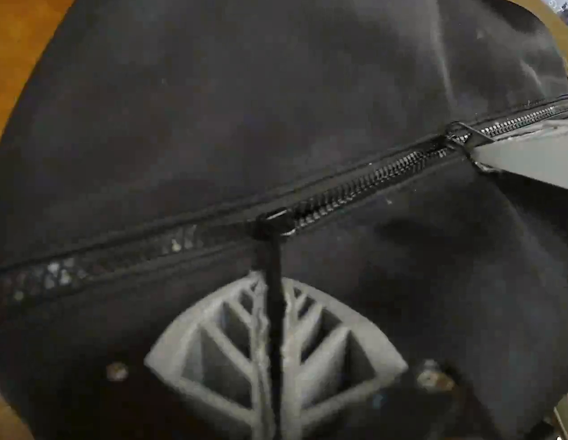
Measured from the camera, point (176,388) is 7.6cm away.
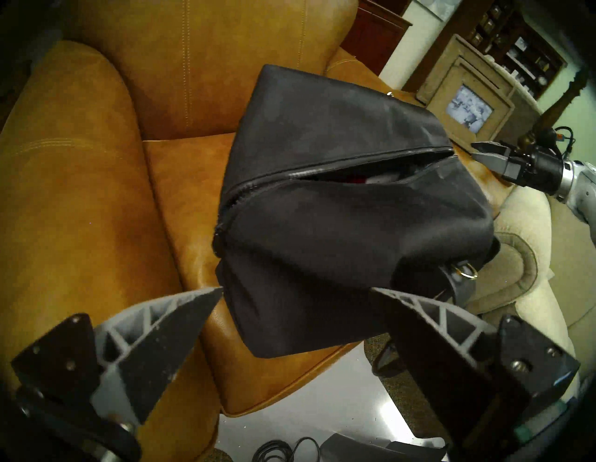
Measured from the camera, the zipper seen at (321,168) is 15.0cm away.
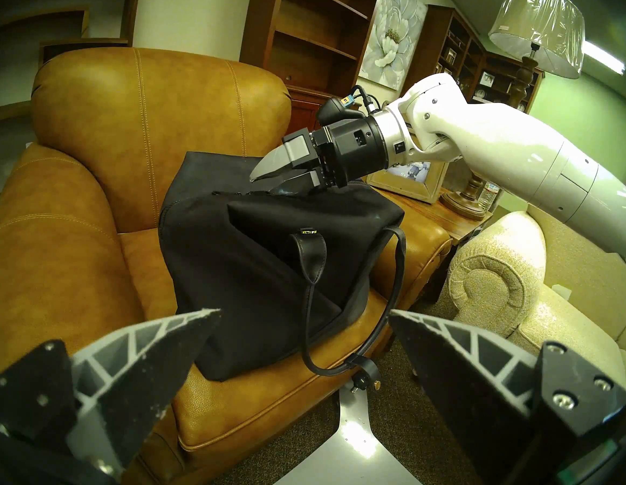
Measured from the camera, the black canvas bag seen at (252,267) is 30.9cm away.
